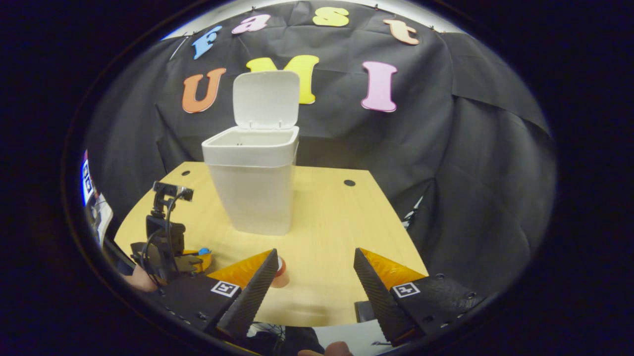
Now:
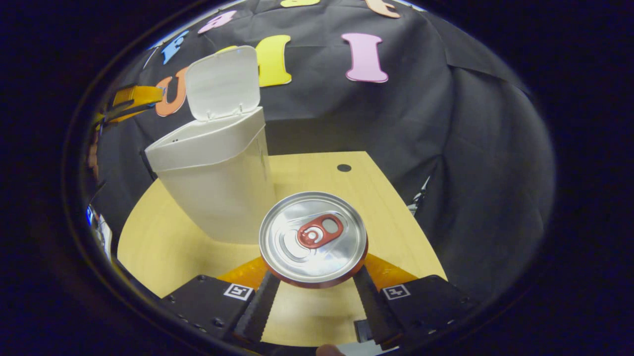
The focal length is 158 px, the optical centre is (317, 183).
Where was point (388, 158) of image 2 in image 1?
[387, 178]
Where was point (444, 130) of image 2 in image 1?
[438, 156]
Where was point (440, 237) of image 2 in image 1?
[427, 251]
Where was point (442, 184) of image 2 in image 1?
[432, 203]
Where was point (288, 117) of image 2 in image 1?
[307, 135]
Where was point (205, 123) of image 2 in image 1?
[247, 131]
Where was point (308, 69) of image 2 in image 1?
[330, 93]
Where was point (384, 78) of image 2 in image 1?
[393, 108]
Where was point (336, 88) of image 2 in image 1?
[351, 113]
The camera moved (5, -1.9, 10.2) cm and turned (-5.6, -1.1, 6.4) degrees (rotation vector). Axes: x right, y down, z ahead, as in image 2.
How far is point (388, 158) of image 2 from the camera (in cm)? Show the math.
Match in image 1: (387, 178)
Lens distortion: small
Corrected for the turn = (387, 178) rotated by (5.6, 1.1, -6.4) degrees = (390, 154)
Parallax in y = 154 - 158 = -4 px, too small to triangulate
Estimated depth ≈ 69.0 cm
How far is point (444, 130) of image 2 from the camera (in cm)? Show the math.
Match in image 1: (438, 156)
Lens distortion: too large to triangulate
Estimated depth ≈ 50.3 cm
